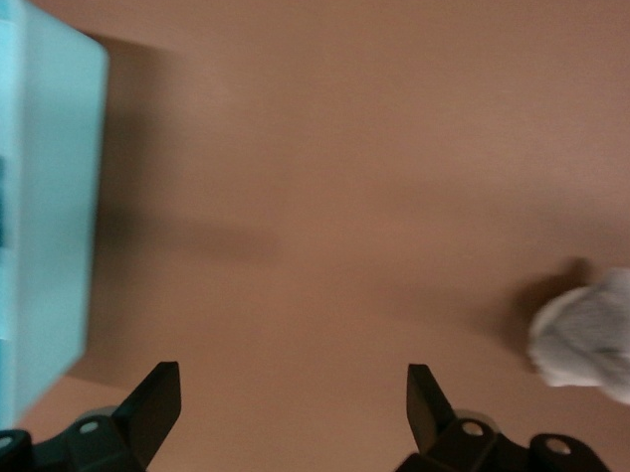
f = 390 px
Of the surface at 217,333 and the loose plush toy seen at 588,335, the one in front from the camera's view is the loose plush toy seen at 588,335.
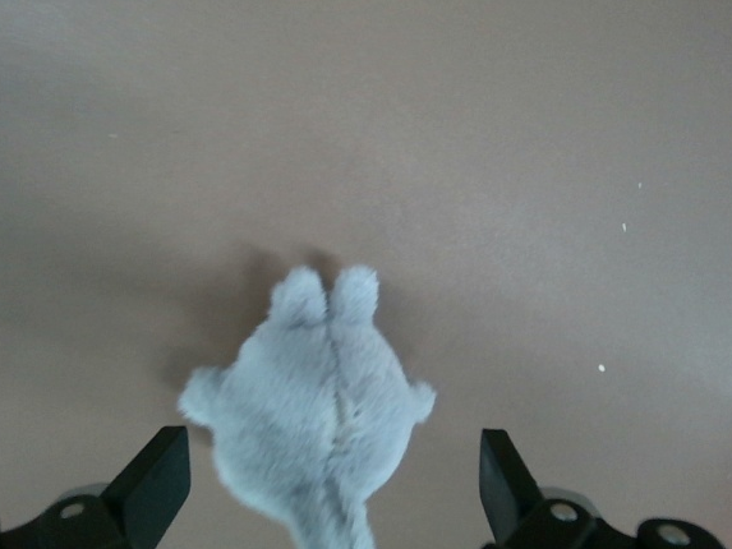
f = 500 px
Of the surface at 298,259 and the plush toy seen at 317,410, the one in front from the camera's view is the plush toy seen at 317,410.
